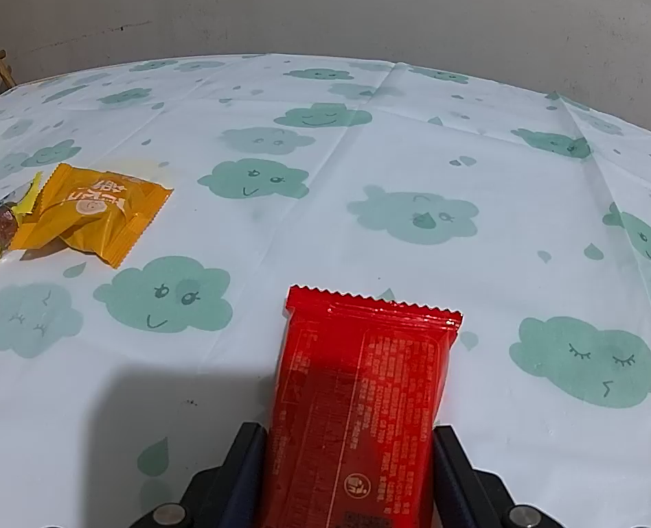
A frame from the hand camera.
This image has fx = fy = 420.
Please estimate how far the red snack packet at (358, 454) lies from the spot at (345, 328).
1.7 inches
Let me know the depth of the small yellow-wrapped sweet at (1, 223).
7.4 inches
Next, the distance between the small yellow-wrapped sweet at (1, 223) and the orange packet at (97, 214).
2.8 inches
Which one is closer up, the orange packet at (97, 214) or the red snack packet at (358, 454)?
the red snack packet
Give me the range from the camera to the spot at (98, 334).
6.2 inches
Could you estimate how much farther the spot at (268, 236) is from the camera than the spot at (338, 328)?
2.4 inches
depth from camera for the spot at (345, 328)
5.3 inches
What's the distance from my viewpoint to the spot at (67, 458)?
4.5 inches
